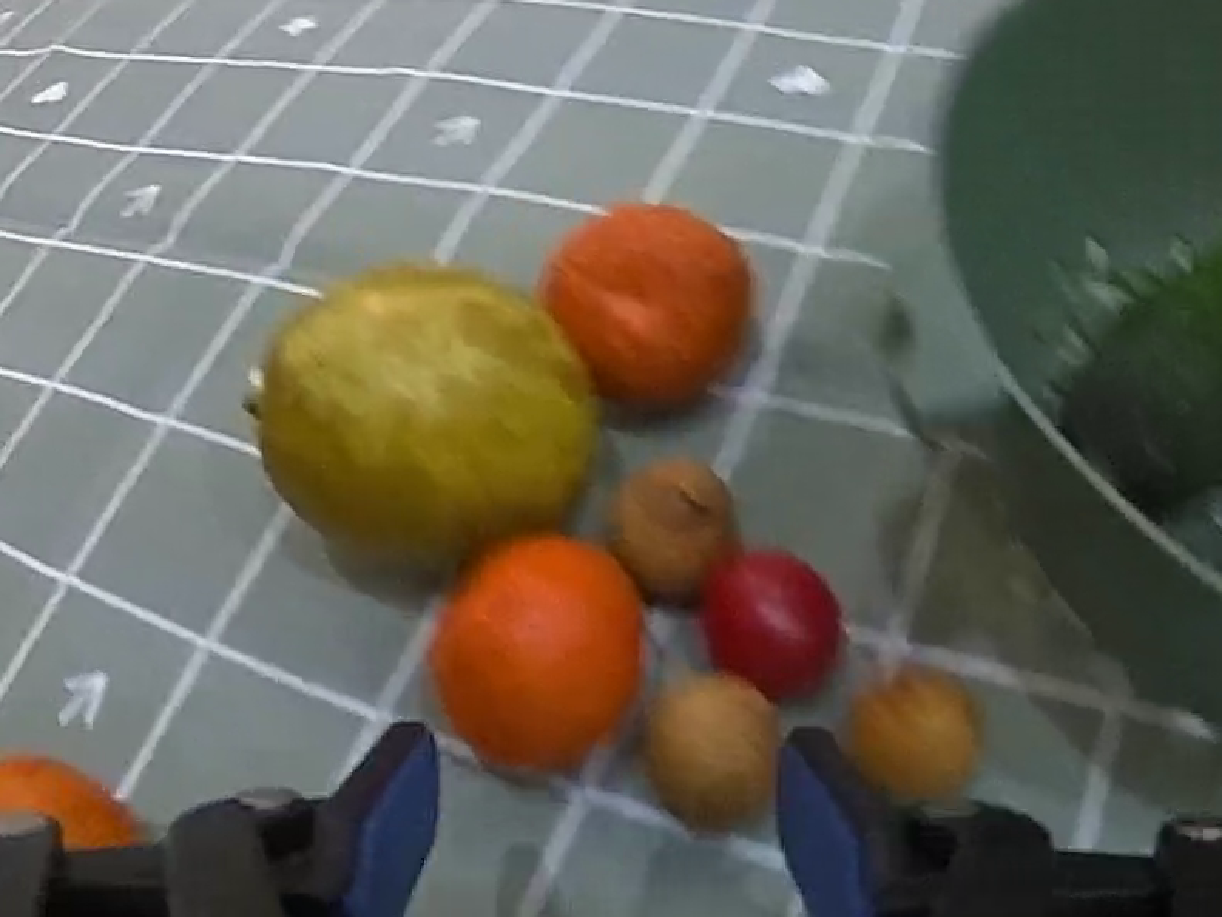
<question>After exchanging the two side halves of this picture, would the right half contain the dark green fruit at (1193, 382)?
a) no b) yes</question>
<answer>a</answer>
<question>Seen by the camera, which item is not farther left, the small orange at (533, 653) or the dark green fruit at (1193, 382)?
a) the small orange b) the dark green fruit</question>
<answer>b</answer>
